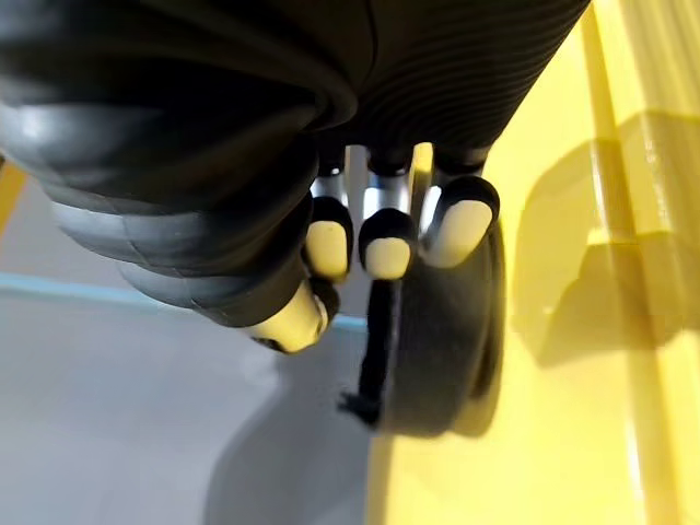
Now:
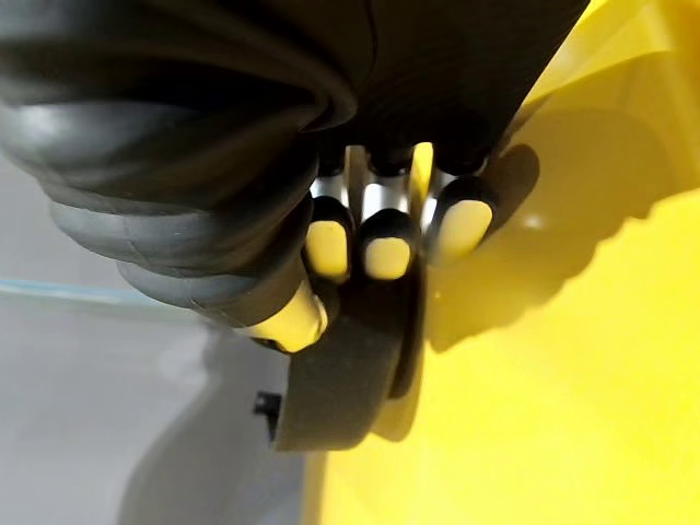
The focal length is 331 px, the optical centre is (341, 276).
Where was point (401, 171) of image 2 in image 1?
on the gripper
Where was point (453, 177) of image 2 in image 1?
on the gripper
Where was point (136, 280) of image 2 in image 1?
on the gripper
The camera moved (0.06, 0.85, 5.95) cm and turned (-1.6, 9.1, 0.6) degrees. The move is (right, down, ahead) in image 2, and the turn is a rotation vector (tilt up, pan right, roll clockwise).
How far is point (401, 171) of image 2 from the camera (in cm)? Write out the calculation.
Match in image 1: it moves with the camera, so can't triangulate
Estimated depth ≈ 11.3 cm
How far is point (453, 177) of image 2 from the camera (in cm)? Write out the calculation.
Match in image 1: it moves with the camera, so can't triangulate
Estimated depth ≈ 10.7 cm
